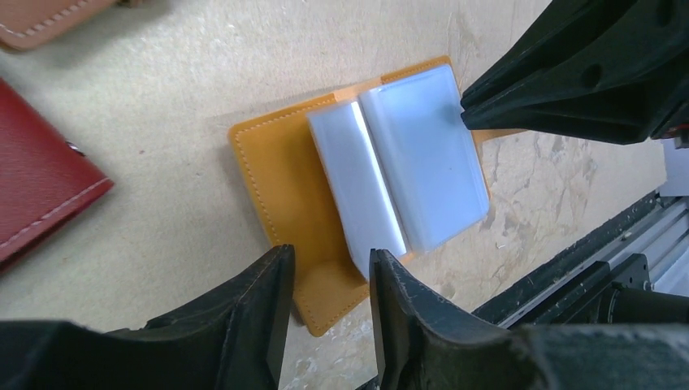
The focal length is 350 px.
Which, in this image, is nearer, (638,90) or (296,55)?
(638,90)

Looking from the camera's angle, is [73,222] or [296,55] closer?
[73,222]

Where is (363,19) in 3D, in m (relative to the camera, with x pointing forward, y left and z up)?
(0.197, -0.008, 0.099)

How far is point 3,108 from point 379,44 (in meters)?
0.168

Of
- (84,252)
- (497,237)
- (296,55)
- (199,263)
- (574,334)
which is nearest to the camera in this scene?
(574,334)

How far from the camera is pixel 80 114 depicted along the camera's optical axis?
0.126 m

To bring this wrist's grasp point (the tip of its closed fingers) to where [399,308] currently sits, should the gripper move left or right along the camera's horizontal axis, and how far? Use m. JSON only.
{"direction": "right", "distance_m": 0.019}

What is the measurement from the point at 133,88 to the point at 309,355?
0.143 metres

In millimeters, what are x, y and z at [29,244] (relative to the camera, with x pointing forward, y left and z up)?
(113, 105, -16)

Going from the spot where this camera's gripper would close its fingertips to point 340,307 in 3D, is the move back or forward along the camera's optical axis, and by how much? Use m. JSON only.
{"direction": "forward", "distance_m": 0.029}

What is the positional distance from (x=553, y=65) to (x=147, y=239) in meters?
0.181

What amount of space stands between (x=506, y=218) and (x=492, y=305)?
0.066 meters

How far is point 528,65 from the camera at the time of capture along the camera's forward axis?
0.153 m

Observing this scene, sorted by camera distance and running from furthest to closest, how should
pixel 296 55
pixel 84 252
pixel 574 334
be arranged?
pixel 296 55 > pixel 84 252 > pixel 574 334

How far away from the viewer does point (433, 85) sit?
20.1 centimetres

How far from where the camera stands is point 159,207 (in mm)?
139

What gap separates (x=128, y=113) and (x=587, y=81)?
0.561ft

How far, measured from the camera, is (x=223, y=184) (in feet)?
0.502

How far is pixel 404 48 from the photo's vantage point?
0.213 metres

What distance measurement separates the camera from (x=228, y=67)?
0.155 m

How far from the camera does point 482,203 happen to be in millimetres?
221

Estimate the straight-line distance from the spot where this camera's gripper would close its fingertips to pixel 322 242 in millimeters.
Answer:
23

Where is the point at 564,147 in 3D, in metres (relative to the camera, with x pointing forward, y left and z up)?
(0.318, -0.197, 0.045)

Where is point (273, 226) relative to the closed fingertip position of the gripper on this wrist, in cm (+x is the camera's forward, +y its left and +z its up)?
(0.8, 2.6, 1.1)

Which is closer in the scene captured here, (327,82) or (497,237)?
(327,82)

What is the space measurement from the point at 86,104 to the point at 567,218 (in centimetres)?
35.9

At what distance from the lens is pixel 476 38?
25.2 centimetres
